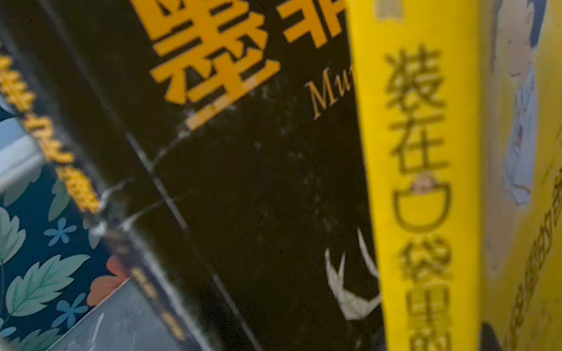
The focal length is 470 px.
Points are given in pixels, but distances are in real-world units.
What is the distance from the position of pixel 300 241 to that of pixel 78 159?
49 millimetres

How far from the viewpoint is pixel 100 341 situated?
576 mm

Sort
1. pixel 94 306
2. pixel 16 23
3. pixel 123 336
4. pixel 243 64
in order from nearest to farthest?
1. pixel 16 23
2. pixel 243 64
3. pixel 123 336
4. pixel 94 306

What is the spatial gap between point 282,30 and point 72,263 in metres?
0.602

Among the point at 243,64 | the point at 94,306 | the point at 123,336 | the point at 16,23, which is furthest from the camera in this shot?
the point at 94,306

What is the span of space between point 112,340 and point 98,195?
516 mm

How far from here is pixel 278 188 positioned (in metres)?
0.114

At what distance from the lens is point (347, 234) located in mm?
129

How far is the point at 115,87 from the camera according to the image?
0.090 m

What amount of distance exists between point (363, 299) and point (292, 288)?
0.027 metres

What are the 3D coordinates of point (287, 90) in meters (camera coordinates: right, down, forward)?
(0.002, -0.019, 0.112)

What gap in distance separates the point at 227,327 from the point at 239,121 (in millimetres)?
39

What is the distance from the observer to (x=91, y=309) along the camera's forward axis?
68.9cm

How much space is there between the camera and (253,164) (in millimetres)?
109

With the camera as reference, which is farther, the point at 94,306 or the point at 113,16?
the point at 94,306

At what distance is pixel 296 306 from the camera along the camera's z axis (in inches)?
4.71

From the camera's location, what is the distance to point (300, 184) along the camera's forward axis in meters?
0.118

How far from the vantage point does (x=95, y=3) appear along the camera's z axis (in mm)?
86

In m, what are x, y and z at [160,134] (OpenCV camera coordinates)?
(-0.020, -0.008, 0.096)

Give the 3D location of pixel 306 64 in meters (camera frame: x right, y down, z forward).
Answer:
(0.006, -0.025, 0.115)

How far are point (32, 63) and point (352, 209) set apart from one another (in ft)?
0.251

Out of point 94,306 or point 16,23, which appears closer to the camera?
point 16,23
